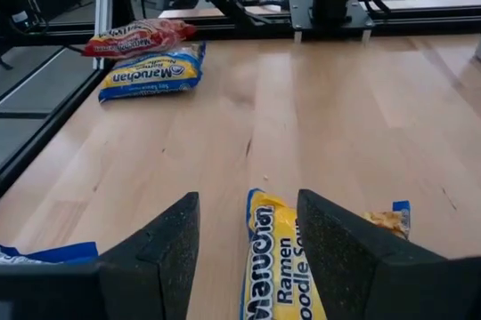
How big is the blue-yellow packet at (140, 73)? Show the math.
Real size ≈ 12.7 cm
Endpoints: (104, 78), (200, 65)
Apparent size = √((200 − 104)² + (78 − 65)²) = 97 px
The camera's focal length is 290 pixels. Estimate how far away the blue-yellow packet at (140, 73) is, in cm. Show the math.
Depth = focal length × real size ÷ apparent size = 290 × 12.7 ÷ 97 = 38.0 cm
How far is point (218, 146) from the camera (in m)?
0.30
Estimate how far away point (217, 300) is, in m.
0.19
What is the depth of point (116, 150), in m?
0.31
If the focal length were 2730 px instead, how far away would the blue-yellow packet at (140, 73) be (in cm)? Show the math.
Depth = focal length × real size ÷ apparent size = 2730 × 12.7 ÷ 97 = 357.4 cm
